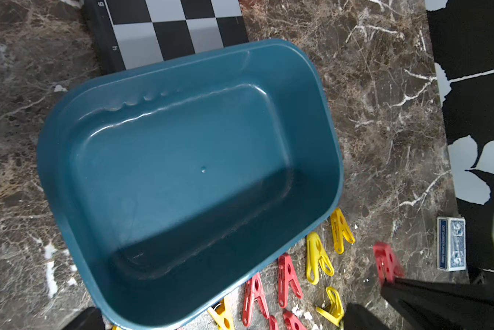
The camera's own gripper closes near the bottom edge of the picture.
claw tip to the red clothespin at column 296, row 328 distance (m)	0.25
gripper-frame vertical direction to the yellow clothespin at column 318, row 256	down
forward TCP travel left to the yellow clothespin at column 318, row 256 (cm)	17
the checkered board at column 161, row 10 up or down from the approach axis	up
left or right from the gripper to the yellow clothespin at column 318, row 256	right
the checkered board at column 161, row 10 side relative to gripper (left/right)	left
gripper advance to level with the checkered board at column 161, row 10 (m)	0.19
